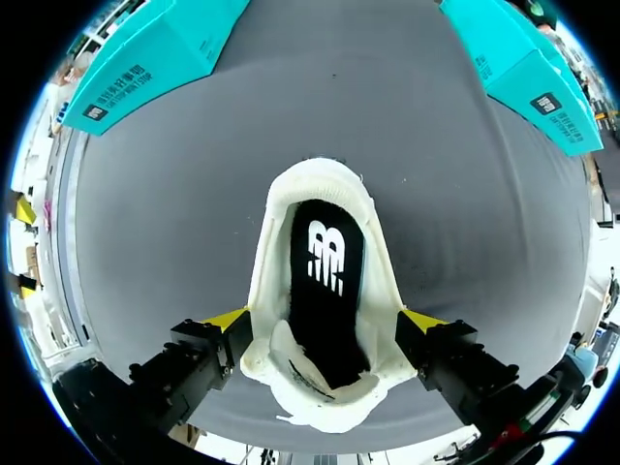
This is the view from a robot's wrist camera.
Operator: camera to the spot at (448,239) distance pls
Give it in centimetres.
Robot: 20 centimetres
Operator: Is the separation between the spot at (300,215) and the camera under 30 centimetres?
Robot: yes
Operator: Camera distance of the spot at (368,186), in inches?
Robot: 8 inches
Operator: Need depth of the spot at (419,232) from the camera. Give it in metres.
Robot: 0.20 metres
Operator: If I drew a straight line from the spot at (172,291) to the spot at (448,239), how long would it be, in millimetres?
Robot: 340 millimetres
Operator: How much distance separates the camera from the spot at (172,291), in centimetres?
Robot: 20 centimetres
